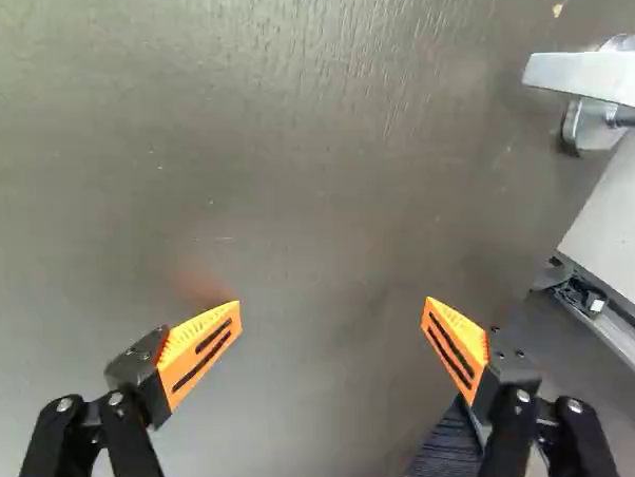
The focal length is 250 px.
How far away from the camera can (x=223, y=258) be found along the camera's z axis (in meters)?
0.15

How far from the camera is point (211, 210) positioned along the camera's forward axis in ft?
0.47

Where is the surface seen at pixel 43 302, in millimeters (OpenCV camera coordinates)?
(-158, 37, 144)

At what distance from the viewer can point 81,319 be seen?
153mm

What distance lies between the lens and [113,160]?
0.12 m

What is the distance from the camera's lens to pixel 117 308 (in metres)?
0.15

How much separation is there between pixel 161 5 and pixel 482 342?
0.21 meters

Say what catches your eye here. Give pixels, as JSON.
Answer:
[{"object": "silver lever handle", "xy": [578, 73]}]

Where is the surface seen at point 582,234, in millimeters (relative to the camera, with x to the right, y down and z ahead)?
(646, -9, 586)

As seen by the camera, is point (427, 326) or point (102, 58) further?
point (427, 326)

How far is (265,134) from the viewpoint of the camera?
0.439 ft

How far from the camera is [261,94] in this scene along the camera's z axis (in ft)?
0.41

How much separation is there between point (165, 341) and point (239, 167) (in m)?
0.10

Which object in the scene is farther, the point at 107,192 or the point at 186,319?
the point at 186,319

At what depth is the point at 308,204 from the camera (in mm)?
153

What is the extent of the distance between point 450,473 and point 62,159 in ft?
3.81

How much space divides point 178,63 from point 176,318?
0.14 metres
